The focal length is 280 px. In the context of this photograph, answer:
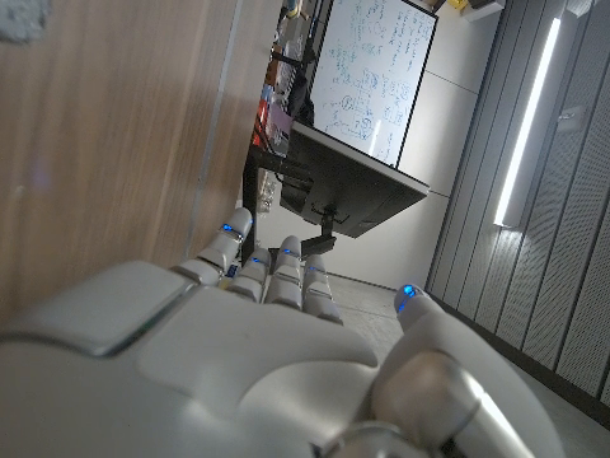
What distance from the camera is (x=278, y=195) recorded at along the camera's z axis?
7.722ft

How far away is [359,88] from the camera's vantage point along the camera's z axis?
2.033 meters

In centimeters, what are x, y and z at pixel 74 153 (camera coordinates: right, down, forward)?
(-9.2, -2.8, 12.8)

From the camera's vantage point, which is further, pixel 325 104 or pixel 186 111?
pixel 325 104

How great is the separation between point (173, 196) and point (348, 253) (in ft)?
7.281

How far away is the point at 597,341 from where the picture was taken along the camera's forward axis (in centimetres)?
108.5

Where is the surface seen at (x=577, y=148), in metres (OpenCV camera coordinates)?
(1.491, -0.409, 1.370)

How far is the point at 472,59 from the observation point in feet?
7.614

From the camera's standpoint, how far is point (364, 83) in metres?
2.032

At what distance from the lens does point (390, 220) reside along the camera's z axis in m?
2.392

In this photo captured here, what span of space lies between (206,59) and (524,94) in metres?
2.415

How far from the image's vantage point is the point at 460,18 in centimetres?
228.1

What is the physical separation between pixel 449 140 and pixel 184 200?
260.9 centimetres

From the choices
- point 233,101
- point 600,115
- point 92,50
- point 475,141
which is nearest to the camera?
point 92,50

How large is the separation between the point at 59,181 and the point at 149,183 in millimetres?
75

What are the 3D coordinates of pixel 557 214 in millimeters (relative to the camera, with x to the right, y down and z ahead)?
(1403, -75, 1399)

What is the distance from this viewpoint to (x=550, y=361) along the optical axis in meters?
1.260

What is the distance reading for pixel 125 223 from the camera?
181 millimetres

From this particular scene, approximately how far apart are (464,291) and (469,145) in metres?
1.193

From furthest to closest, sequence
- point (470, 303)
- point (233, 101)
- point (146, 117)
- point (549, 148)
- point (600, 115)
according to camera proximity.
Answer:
1. point (470, 303)
2. point (549, 148)
3. point (600, 115)
4. point (233, 101)
5. point (146, 117)

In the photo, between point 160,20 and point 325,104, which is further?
point 325,104

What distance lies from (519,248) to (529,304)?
325mm
